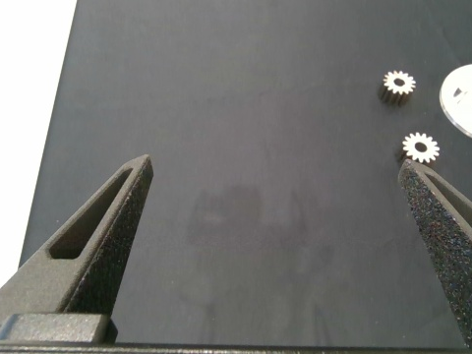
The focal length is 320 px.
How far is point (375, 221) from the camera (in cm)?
36.4
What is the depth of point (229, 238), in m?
0.359
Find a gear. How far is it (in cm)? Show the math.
Location: (399, 83)
Edges: (392, 103), (403, 71)
Span in pixels = sqrt((403 - 392)^2 + (103 - 71)^2) = 34 px
Real span: about 4.5 cm
Distance from the camera = focal length * real span / span in pixels = 320 * 4.5 / 34 = 42.4 cm
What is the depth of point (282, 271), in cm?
34.1
